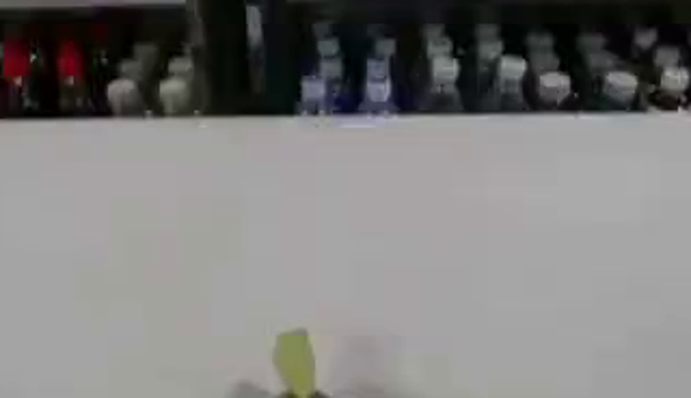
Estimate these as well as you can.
Would you say the surface at (x=562, y=11) or the surface at (x=145, y=314) is farther from the camera?
[A] the surface at (x=145, y=314)
[B] the surface at (x=562, y=11)
[B]
What's the distance from my viewpoint to the surface at (x=547, y=345)?
[A] 25.4 cm
[B] 52.2 cm
[A]
the depth at the surface at (x=491, y=386)?
[A] 8.9 cm
[B] 14.5 cm
[C] 39.1 cm
[D] 23.8 cm
[D]
From where this photo was taken, how far away is the surface at (x=20, y=14)?
[A] 104.2 cm
[B] 13.1 cm
[C] 26.2 cm
[D] 52.3 cm
[A]
how far is it the surface at (x=491, y=386) to the surface at (x=540, y=100)
[A] 552.1 cm
[B] 145.6 cm
[C] 283.5 cm
[D] 74.8 cm
[D]
Distance of the surface at (x=610, y=1) from the lens?
[A] 106.5 cm
[B] 154.4 cm
[A]
How far back from the lens is the surface at (x=540, y=100)?
[A] 93.6 cm
[B] 408.5 cm
[C] 44.8 cm
[D] 195.6 cm
[A]
